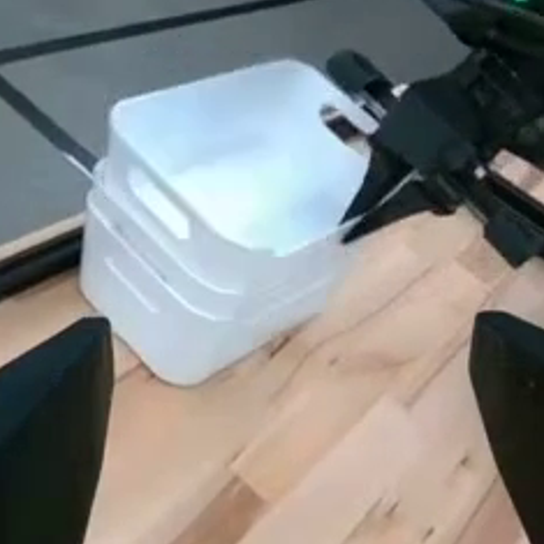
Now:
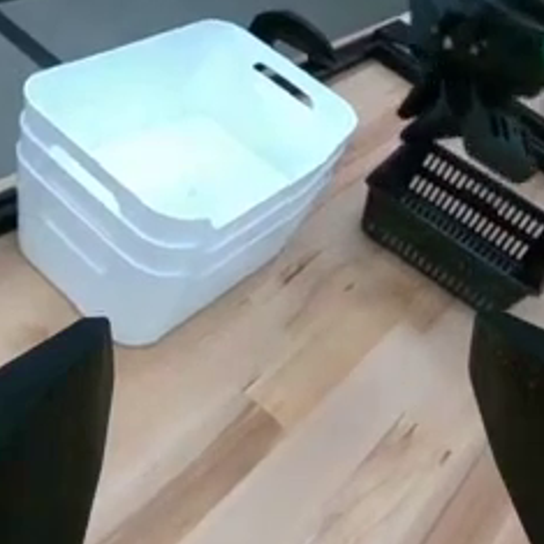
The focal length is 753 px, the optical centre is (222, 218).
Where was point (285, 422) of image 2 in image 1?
[268, 497]
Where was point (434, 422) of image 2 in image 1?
[416, 500]
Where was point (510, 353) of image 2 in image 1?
on the gripper
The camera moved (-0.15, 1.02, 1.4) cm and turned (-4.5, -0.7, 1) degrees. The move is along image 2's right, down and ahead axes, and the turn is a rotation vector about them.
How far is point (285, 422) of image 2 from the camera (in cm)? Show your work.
Match in image 1: (268, 497)
Lens distortion: small
With the camera's turn undone = (268, 497) rotated by (4.5, 0.7, -1) degrees = (280, 431)
Shift in y = 431 - 422 = 9 px, too small to triangulate
Depth by eye ≈ 46.7 cm
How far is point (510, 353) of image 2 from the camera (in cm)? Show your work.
Match in image 1: it moves with the camera, so can't triangulate
Depth by eye ≈ 9.2 cm
